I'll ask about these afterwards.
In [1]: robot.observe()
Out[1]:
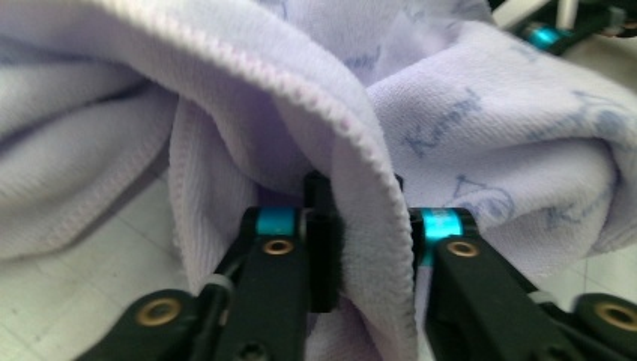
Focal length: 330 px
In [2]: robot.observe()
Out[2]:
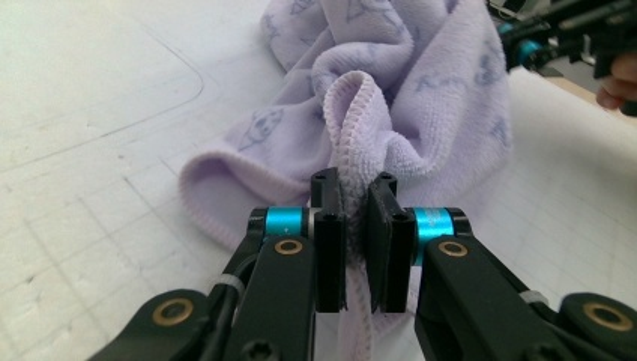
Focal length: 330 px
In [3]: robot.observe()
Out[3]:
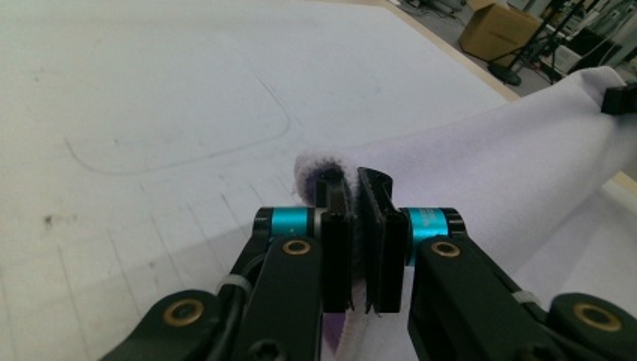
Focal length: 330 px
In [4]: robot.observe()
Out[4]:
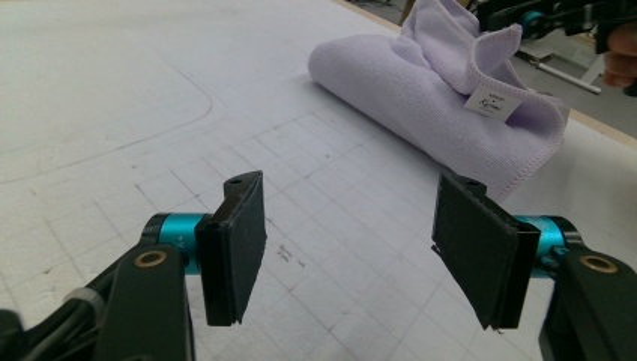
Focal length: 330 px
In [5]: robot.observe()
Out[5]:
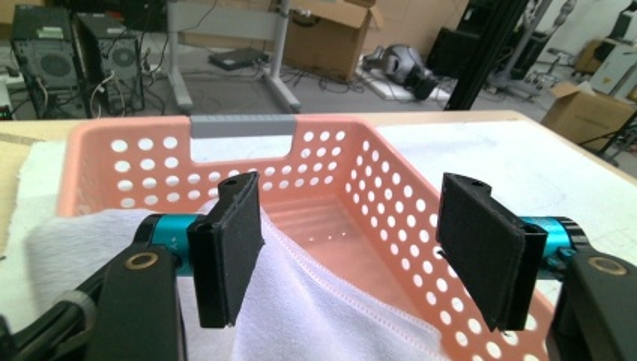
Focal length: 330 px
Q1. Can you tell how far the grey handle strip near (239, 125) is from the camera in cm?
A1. ~24.0 cm

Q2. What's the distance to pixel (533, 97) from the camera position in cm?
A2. ~342.6 cm

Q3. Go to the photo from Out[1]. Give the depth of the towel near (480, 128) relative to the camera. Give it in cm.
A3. ~8.7 cm

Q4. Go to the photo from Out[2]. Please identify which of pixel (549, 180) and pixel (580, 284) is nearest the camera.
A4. pixel (580, 284)

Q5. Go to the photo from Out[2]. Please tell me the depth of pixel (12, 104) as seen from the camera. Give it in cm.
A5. ~16.9 cm

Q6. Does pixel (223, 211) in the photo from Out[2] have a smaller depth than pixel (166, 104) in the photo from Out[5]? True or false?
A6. true

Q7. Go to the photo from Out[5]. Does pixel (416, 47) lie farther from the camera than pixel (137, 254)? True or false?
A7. true

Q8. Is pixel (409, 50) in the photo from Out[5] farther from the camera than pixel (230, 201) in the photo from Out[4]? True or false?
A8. true

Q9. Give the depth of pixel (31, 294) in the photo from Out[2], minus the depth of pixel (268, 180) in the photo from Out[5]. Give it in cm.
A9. -16.6 cm

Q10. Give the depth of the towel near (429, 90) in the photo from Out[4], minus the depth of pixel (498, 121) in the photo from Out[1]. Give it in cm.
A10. 13.4 cm

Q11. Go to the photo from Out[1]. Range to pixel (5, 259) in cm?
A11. ~9.8 cm

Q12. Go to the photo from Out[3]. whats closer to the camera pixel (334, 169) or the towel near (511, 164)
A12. pixel (334, 169)

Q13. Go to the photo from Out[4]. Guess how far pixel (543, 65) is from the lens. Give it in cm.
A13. ~273.6 cm

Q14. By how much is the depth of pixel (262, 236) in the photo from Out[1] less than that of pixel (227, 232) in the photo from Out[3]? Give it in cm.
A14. 10.3 cm

